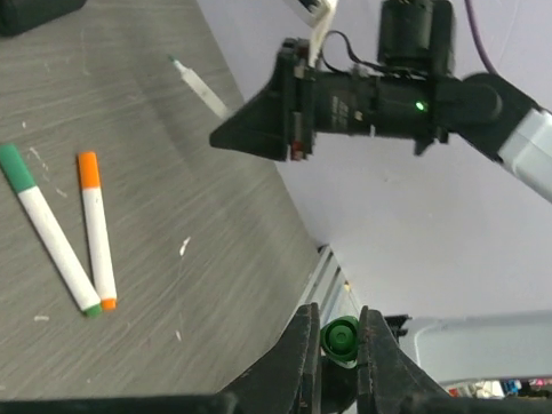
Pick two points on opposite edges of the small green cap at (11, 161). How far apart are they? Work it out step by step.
True span ≈ 3.1 cm
Opposite edges: (2, 145), (26, 189)
Apparent span = √((26 − 2)² + (189 − 145)²) = 50 px
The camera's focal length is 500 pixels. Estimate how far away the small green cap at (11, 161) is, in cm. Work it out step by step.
Distance = focal length × true span ÷ apparent span = 500 × 3.1 ÷ 50 = 31.0 cm
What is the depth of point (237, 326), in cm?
50.3
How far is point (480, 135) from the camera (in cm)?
41.9
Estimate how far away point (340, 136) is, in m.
0.727
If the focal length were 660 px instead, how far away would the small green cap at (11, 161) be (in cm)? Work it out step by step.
Distance = focal length × true span ÷ apparent span = 660 × 3.1 ÷ 50 = 40.9 cm
